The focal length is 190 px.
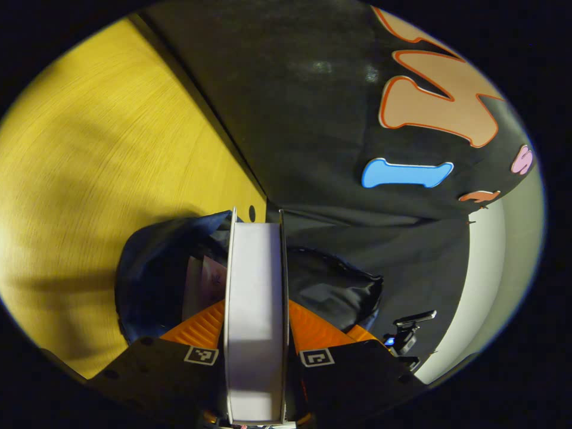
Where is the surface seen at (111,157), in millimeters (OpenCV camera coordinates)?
(-188, -74, 134)

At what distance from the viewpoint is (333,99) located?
223 mm

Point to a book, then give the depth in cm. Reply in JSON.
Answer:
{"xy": [255, 262], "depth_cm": 12.2}

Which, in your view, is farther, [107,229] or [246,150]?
[246,150]

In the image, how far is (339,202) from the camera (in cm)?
61.5

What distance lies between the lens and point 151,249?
161mm

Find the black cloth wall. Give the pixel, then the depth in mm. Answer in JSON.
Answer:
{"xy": [308, 119], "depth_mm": 275}

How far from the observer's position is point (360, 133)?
0.294 meters

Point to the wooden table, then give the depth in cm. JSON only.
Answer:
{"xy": [105, 155], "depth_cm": 12.5}

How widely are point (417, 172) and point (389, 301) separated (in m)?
0.845

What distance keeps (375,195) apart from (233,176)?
0.427 metres

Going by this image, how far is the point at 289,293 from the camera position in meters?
0.265

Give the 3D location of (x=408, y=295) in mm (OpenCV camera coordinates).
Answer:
(738, 517, 854)

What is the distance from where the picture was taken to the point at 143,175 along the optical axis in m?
0.192

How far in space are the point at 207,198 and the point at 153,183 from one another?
0.135 m

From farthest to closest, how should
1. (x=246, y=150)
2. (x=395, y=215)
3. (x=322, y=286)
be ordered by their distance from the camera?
(x=395, y=215), (x=246, y=150), (x=322, y=286)

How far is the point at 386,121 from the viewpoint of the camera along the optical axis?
0.829ft

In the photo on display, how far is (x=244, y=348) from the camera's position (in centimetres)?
8.2

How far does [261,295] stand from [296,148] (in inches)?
12.88

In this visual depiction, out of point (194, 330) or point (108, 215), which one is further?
point (108, 215)

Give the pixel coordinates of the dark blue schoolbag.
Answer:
(147, 280)
